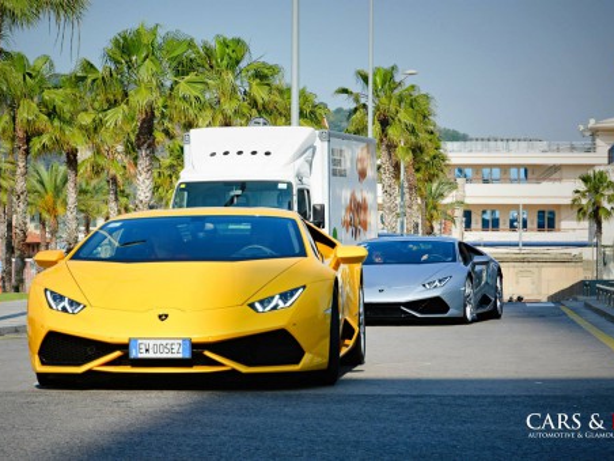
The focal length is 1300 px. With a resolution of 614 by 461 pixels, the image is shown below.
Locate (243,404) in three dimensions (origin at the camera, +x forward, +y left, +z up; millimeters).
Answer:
(9013, 437, -1203)

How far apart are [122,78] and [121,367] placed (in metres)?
35.0

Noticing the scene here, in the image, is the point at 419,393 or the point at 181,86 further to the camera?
the point at 181,86

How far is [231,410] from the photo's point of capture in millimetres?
8690

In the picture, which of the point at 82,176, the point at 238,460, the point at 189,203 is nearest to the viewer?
the point at 238,460

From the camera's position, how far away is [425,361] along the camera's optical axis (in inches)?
523

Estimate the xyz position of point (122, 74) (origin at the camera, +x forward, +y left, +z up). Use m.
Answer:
(43.51, 6.17, 5.24)

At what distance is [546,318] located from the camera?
24345 millimetres

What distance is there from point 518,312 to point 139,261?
1869 centimetres

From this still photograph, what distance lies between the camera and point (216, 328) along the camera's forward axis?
9396mm

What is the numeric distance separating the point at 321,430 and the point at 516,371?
4621mm

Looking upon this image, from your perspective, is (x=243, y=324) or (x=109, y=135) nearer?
(x=243, y=324)

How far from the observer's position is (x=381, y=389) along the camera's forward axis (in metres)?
10.1

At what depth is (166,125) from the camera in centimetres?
5375

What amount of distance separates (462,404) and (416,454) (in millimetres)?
2300

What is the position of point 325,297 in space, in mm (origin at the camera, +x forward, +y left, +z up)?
(10052, -141, -512)

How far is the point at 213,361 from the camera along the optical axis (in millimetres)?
9442

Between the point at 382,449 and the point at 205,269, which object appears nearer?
the point at 382,449

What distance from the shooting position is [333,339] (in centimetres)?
1019

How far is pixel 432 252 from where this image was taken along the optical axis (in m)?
22.3

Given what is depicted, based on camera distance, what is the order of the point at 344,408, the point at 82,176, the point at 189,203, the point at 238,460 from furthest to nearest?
the point at 82,176, the point at 189,203, the point at 344,408, the point at 238,460

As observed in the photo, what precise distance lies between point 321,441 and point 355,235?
19.5m

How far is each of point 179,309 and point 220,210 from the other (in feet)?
7.22
